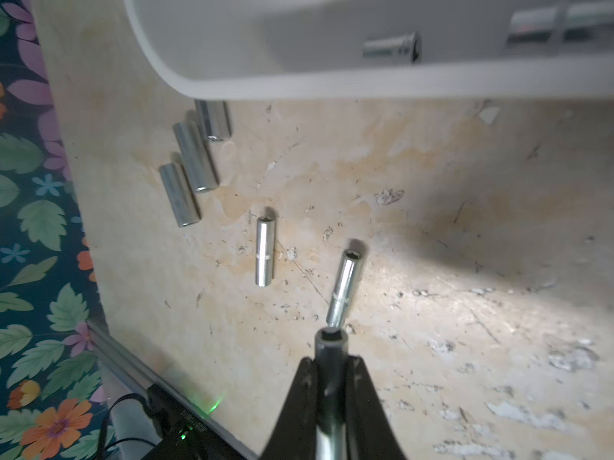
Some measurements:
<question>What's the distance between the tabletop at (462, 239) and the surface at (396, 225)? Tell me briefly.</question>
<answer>Roughly 30 mm in a straight line.</answer>
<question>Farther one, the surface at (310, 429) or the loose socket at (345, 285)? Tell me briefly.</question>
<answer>The loose socket at (345, 285) is the more distant one.</answer>
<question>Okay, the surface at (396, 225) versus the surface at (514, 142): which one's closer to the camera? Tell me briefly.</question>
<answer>The closer one is the surface at (514, 142).</answer>
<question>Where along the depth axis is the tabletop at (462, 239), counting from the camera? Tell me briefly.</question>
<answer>I'd estimate 114 mm.</answer>
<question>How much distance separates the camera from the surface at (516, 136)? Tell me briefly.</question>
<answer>Somewhere near 95 mm.</answer>
